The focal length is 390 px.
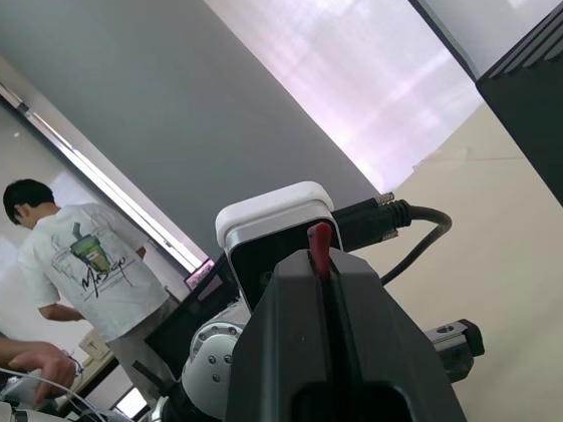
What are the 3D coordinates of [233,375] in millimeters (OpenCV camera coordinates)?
(-8, 28, 66)

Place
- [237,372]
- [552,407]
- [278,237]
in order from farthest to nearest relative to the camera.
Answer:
[552,407] → [278,237] → [237,372]

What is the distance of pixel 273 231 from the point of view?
14.7cm

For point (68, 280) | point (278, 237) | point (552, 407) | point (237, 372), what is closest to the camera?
point (237, 372)

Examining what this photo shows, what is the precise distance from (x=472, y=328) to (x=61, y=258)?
5.873ft

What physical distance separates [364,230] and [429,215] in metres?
0.035

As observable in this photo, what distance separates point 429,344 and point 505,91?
0.434 ft

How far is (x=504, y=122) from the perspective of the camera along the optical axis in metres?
0.165

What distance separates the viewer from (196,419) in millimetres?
250

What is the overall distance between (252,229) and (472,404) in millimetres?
215

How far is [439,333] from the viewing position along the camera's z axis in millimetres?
166

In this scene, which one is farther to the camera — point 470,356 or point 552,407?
point 552,407

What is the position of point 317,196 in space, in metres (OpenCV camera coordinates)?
(0.014, -0.005, 0.153)

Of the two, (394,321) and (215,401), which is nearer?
(394,321)

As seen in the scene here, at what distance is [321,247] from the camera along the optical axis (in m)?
0.087

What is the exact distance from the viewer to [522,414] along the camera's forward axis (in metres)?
0.230

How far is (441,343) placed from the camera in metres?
0.161

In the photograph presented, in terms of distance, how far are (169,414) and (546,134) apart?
0.270 metres

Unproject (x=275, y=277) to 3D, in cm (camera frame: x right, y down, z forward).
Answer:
(-0.1, 1.3, 7.8)

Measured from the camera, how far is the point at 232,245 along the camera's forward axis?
14.6cm

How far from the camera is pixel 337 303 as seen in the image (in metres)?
0.072

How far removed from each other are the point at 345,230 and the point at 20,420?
0.254m

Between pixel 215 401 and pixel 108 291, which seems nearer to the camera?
pixel 215 401
